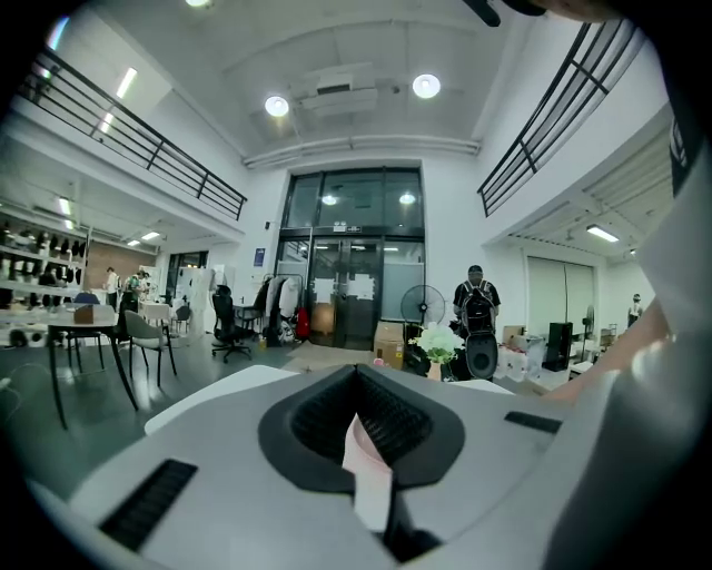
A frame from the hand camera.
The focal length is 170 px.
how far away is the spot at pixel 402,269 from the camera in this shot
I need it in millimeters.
Approximately 3808 millimeters.

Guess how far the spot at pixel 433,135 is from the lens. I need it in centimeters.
Approximately 328.4 centimeters.

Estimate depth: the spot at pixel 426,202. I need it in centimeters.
Approximately 357.2 centimeters.

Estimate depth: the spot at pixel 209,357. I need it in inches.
Approximately 87.2 inches.

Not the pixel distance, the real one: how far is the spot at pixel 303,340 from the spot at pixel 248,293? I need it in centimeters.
Approximately 189.0 centimeters.

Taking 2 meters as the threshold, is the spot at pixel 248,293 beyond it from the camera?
Yes.

